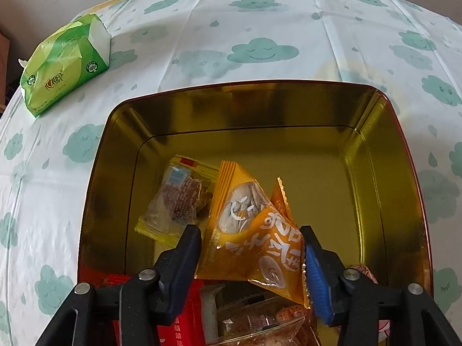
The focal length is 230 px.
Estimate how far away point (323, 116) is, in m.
0.149
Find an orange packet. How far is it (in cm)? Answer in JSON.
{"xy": [253, 244], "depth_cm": 10.4}
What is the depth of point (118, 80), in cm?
20.9
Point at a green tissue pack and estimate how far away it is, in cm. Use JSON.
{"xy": [76, 53], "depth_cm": 17.8}
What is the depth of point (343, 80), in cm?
18.5
